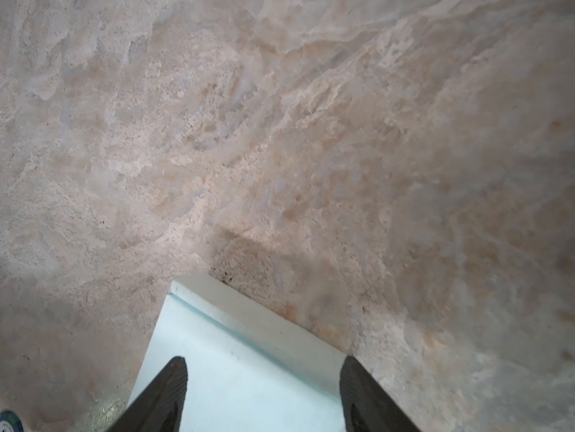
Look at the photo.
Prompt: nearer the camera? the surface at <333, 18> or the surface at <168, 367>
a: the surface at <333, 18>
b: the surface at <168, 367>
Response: b

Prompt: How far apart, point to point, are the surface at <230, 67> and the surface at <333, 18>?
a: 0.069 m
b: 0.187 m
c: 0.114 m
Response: a

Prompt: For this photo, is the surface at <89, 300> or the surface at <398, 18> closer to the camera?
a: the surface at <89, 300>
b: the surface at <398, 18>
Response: b

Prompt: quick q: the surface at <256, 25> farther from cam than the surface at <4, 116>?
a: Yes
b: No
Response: b

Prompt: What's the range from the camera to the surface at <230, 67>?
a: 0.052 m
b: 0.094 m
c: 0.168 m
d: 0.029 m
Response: c

